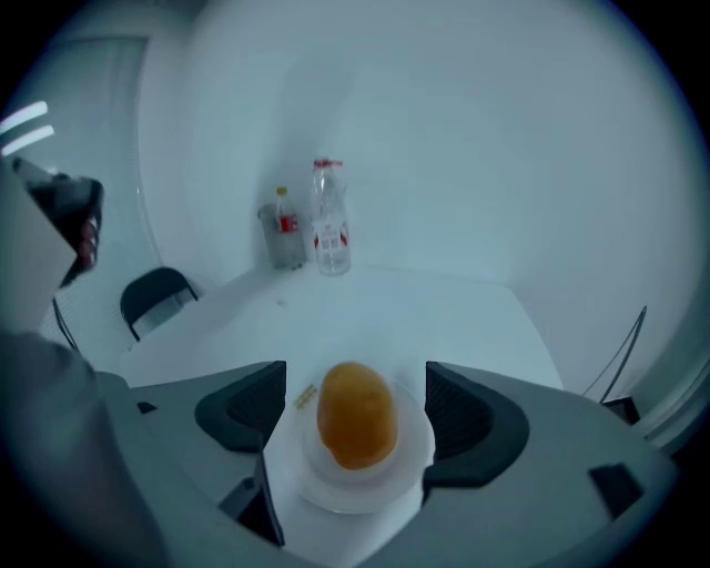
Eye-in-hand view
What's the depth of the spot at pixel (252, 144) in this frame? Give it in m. 0.438 meters.
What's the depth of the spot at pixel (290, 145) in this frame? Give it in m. 0.419 meters.
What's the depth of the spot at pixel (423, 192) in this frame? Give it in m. 0.382 meters.
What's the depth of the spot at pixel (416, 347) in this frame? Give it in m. 0.268 meters.
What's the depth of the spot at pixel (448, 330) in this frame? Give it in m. 0.292 meters.
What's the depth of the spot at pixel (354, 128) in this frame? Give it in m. 0.356 meters.
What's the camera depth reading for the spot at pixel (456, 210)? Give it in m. 0.371 meters.
